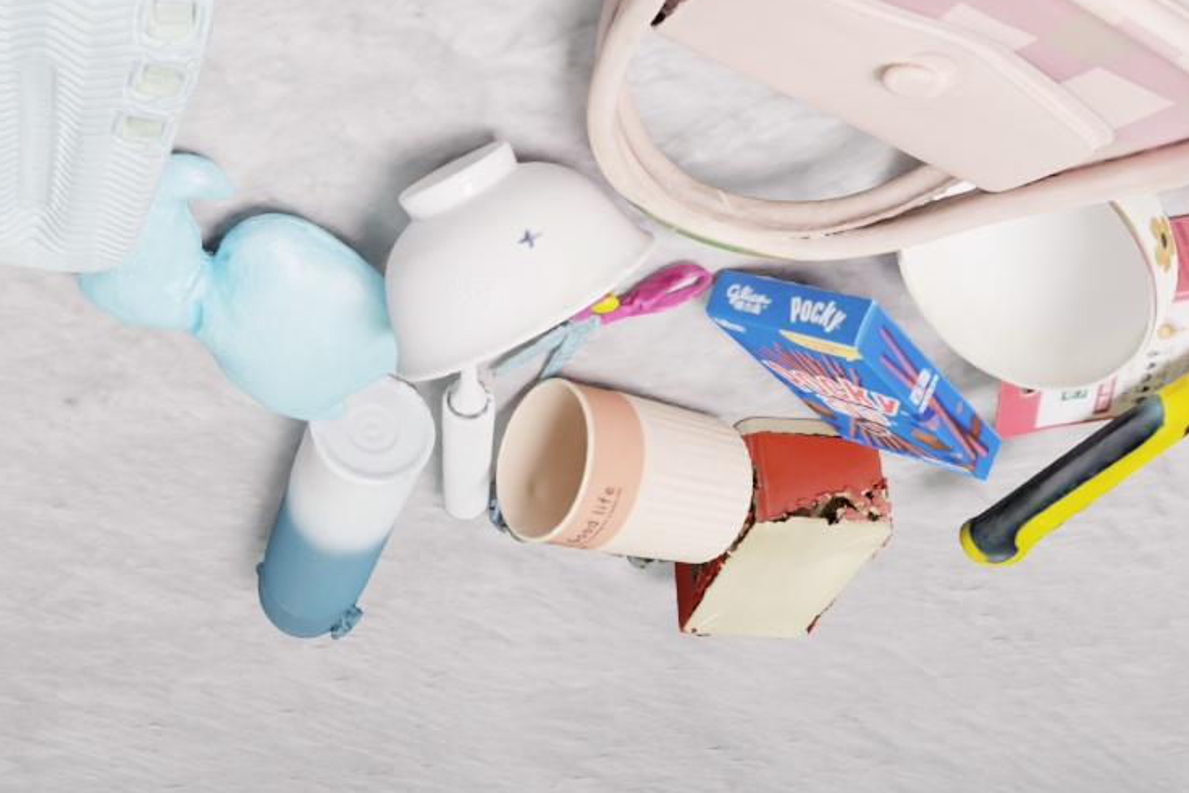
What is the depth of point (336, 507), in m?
0.778
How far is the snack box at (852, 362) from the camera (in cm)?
70.9
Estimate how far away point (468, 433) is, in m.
0.730
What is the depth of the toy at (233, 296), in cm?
64.6
